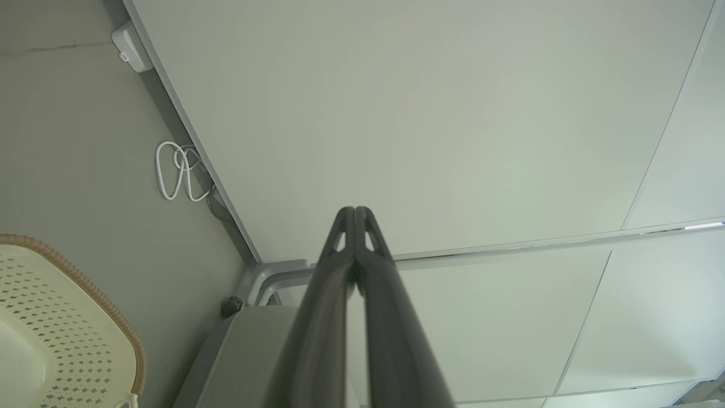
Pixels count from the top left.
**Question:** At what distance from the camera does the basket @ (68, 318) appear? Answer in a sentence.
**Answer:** I'd estimate 35.5 centimetres.

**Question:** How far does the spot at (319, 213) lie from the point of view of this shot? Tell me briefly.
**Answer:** Maybe 83.0 centimetres.

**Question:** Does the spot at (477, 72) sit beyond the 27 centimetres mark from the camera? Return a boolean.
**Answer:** True

